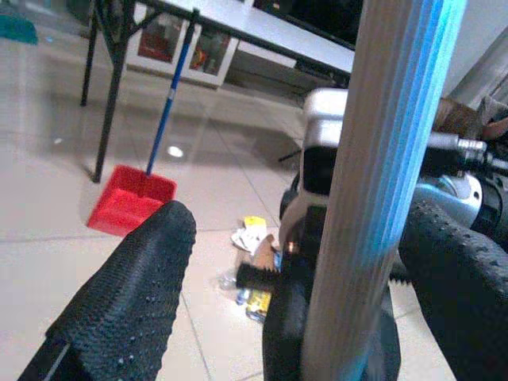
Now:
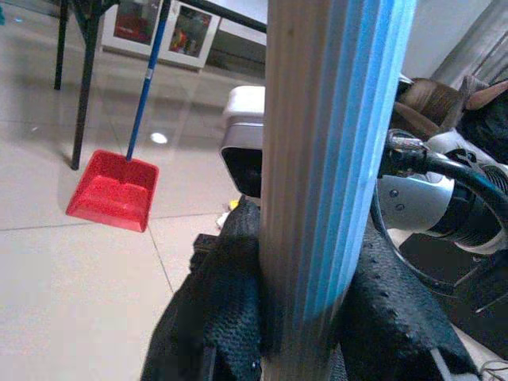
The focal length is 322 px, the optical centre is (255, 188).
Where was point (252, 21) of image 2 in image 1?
[268, 44]
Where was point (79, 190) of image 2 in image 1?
[100, 203]
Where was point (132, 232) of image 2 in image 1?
hidden
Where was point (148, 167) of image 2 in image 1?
[166, 182]
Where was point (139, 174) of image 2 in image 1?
[157, 189]
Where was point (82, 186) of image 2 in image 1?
[102, 200]
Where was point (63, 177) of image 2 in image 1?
[85, 190]
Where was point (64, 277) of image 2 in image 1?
hidden
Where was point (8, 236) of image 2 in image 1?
[31, 246]
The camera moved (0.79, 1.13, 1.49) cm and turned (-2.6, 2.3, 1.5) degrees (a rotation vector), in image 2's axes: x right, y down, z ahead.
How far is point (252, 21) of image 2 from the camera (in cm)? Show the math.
Same point in image 1: (268, 44)
Lens distortion: small
Corrected for the turn = (268, 44) rotated by (2.6, -2.3, -1.5) degrees = (251, 26)
Shift in y = 26 - 21 = 5 px, too small to triangulate
Depth ≈ 103.5 cm
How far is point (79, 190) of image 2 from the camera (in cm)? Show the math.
Same point in image 1: (100, 203)
Lens distortion: small
Corrected for the turn = (100, 203) rotated by (2.6, -2.3, -1.5) degrees = (84, 193)
Shift in x = 84 - 79 = 5 px, too small to triangulate
Depth ≈ 104.6 cm
